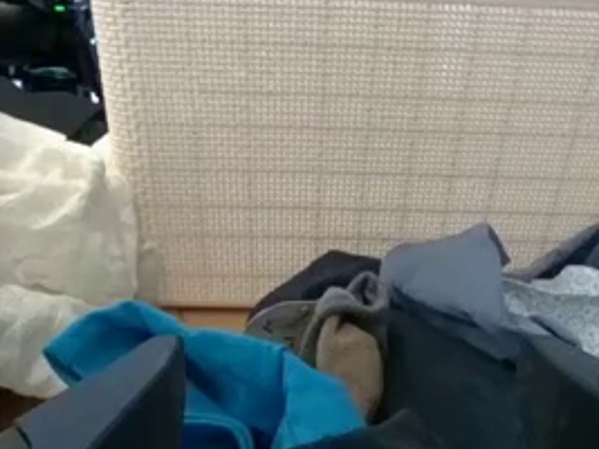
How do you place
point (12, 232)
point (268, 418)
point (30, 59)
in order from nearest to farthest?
point (268, 418) < point (12, 232) < point (30, 59)

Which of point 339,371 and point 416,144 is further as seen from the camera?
point 416,144

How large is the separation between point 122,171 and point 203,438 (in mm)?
215

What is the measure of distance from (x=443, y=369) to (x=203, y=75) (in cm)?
21.4

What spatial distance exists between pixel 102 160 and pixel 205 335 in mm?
175

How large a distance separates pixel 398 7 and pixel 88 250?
20.6 cm

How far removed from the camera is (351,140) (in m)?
0.424

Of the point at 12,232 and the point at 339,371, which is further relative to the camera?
the point at 12,232

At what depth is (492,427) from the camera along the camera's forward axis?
258 mm

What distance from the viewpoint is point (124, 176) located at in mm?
433

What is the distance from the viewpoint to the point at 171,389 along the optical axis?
94mm

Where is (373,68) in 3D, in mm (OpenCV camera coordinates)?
(41, -86, 405)

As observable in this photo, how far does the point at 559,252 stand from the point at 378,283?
0.165m

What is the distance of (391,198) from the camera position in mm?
440

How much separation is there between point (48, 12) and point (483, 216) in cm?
43.6

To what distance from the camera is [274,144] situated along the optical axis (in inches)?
16.72

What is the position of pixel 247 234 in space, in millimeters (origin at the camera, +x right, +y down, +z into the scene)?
(-32, 6, 450)

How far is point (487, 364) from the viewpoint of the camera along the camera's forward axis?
11.08 inches

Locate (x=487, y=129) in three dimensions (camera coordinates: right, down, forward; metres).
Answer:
(0.108, -0.054, 0.420)

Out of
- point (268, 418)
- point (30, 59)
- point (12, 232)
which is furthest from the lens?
point (30, 59)

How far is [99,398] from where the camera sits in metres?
0.082

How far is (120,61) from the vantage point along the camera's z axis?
1.316 feet

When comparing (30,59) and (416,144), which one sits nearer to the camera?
(416,144)
